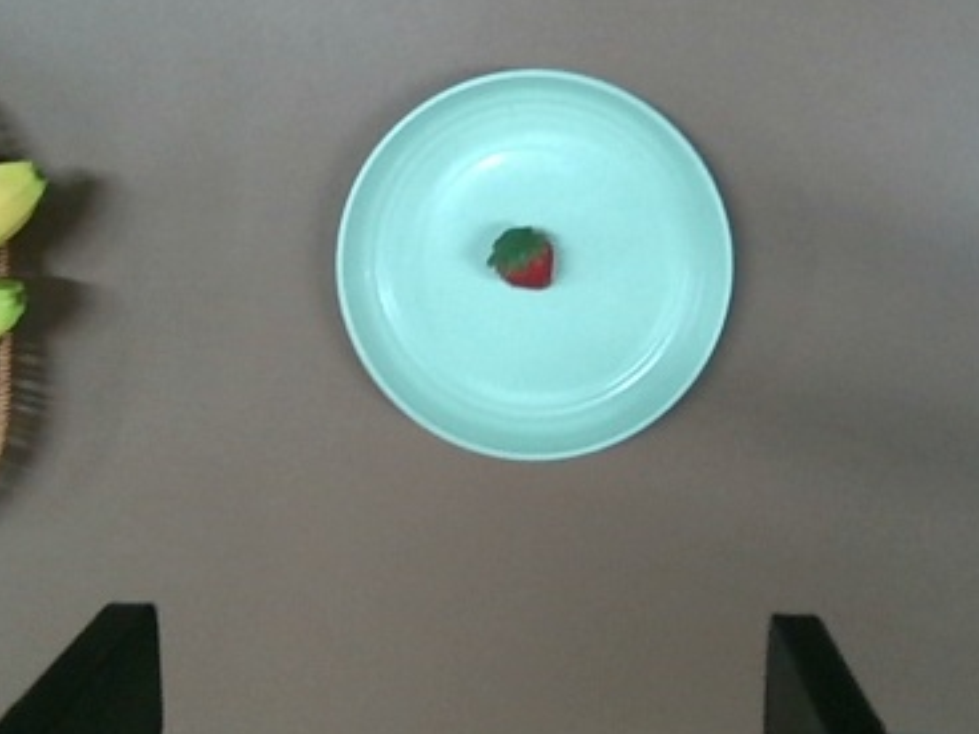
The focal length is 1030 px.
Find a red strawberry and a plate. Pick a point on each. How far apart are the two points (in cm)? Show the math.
Red strawberry: at (525, 256), depth ~ 51.2 cm
Plate: at (559, 370), depth ~ 54.4 cm
Difference in the image plane ~ 6.2 cm
Depth difference = 54.4 - 51.2 = 3.2 cm
Distance = sqrt(difference in the image plane**2 + depth difference**2) = sqrt(6.2**2 + 3.2**2) = 7.0 cm
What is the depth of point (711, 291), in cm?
52.2
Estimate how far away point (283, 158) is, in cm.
53.7
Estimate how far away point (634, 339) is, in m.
0.54
